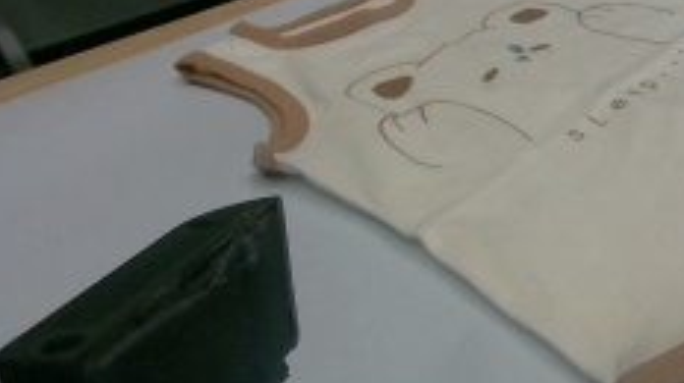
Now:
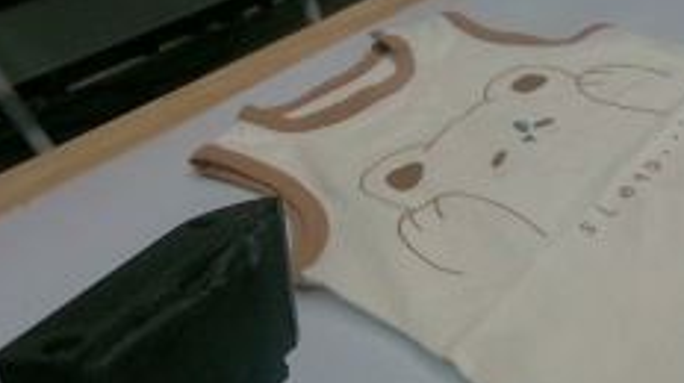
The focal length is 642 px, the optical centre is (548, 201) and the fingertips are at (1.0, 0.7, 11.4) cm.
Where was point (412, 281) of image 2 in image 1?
[388, 171]
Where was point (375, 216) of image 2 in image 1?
[358, 117]
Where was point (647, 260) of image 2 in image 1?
[634, 162]
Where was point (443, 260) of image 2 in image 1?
[422, 156]
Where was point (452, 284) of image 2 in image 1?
[429, 175]
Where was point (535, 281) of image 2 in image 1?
[515, 176]
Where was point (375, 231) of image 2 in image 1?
[356, 129]
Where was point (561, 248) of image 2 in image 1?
[546, 150]
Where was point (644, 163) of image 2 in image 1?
[639, 82]
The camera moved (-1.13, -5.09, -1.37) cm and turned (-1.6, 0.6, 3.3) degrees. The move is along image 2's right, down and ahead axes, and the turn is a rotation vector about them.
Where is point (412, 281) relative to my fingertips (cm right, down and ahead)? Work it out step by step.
Match in image 1: (388, 171)
Lens distortion: small
Corrected for the turn = (388, 171) rotated by (1.6, -0.6, -3.3) degrees = (379, 162)
Parallax in y = 162 − 281 = -119 px
Pixels from centre = 162 − 201 = -39 px
Depth = (focal length × move down − pixels from centre × move ahead) / parallax = (642 × (-5.09) − (-39) × (-1.37)) / (-119) = (-3267.78 − 53.43) / (-119) = -3321.21 / (-119) = 27.9 cm
Right of the camera = (x − centre x) × depth / focal length = (412 − 548) × 27.9 / 642 = -5.9 cm
Down from the camera = (y − centre y) × depth / focal length = (281 − 201) × 27.9 / 642 = 3.5 cm
Offset = (right, down, depth) − fingertips = (-5.9, 3.5, 27.9) − (1.0, 0.7, 11.4) = (-6.9, 2.8, 16.5) cm
If I closed now, would that point be between the fingertips? no
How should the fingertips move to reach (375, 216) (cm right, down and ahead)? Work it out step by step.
Match in image 1: (358, 117)
Lens distortion: small
Corrected for the turn = (358, 117) rotated by (1.6, -0.6, -3.3) degrees = (345, 110)
Parallax in y = 110 − 216 = -106 px
Pixels from centre = 110 − 201 = -91 px
Depth = (focal length × move down − pixels from centre × move ahead) / parallax = (642 × (-5.09) − (-91) × (-1.37)) / (-106) = (-3267.78 − 124.67) / (-106) = -3392.45 / (-106) = 32.0 cm
Right of the camera = (x − centre x) × depth / focal length = (375 − 548) × 32.0 / 642 = -8.6 cm
Down from the camera = (y − centre y) × depth / focal length = (216 − 201) × 32.0 / 642 = 0.7 cm
Offset = (right, down, depth) − fingertips = (-8.6, 0.7, 32.0) − (1.0, 0.7, 11.4) = (-9.6, 0.0, 20.6) cm
If I closed now, would that point be between the fingertips? no
